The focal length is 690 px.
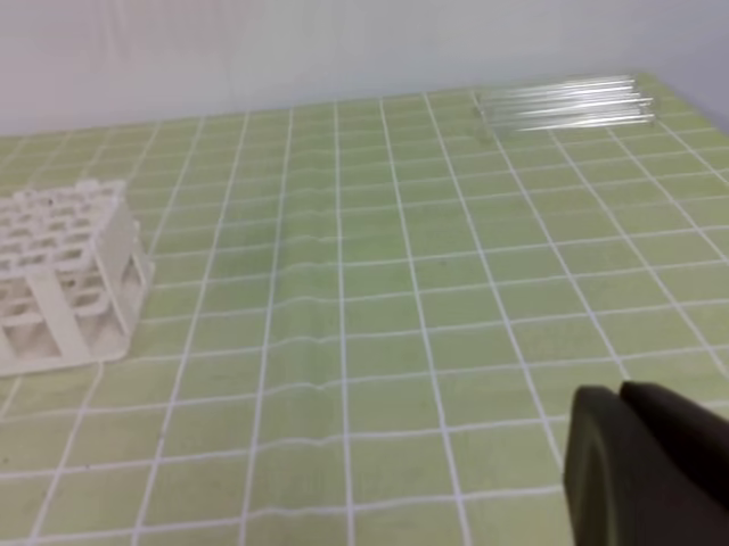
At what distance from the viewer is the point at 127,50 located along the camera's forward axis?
0.72 meters

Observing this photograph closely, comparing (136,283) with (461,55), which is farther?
(461,55)

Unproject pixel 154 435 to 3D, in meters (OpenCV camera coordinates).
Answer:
(-0.099, 0.072, 0.349)

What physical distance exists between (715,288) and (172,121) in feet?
1.82

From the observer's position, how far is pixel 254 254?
0.49m

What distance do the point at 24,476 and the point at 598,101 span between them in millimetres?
577

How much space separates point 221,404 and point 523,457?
0.507 feet

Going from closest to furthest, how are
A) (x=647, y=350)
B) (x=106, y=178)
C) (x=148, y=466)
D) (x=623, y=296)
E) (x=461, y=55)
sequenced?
1. (x=148, y=466)
2. (x=647, y=350)
3. (x=623, y=296)
4. (x=106, y=178)
5. (x=461, y=55)

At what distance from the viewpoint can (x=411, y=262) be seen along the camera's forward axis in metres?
0.46

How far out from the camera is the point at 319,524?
294mm

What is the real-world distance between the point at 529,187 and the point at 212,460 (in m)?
0.33

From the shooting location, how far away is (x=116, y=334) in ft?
1.35

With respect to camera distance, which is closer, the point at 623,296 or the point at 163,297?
the point at 623,296

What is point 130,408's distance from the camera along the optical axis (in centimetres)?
36.8

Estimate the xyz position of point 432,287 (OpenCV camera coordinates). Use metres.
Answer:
(0.050, -0.003, 0.431)

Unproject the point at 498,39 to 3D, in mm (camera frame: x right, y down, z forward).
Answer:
(151, -262, 721)

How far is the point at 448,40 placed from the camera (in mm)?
719

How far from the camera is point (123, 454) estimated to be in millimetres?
341

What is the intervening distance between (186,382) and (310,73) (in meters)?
0.45

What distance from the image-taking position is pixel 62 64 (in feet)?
2.39

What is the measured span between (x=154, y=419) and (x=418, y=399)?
13.6cm

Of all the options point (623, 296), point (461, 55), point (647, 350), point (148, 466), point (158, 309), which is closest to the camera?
point (148, 466)

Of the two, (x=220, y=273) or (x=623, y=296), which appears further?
(x=220, y=273)
